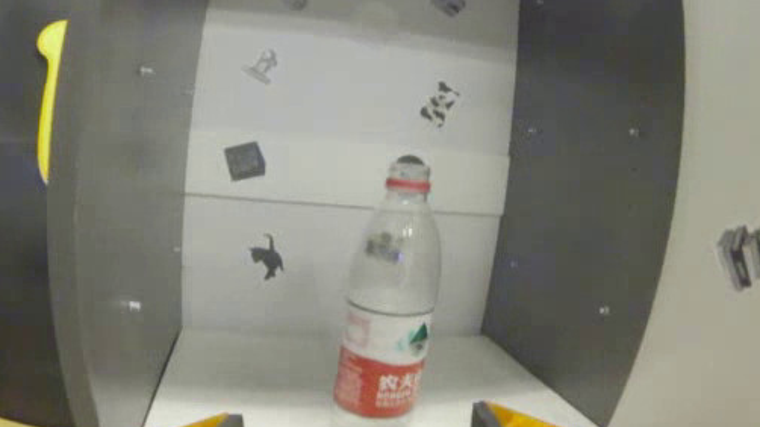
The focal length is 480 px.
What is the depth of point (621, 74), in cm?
35.9
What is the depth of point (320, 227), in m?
0.502
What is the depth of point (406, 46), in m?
0.520
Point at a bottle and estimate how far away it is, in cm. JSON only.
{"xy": [388, 312], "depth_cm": 29.8}
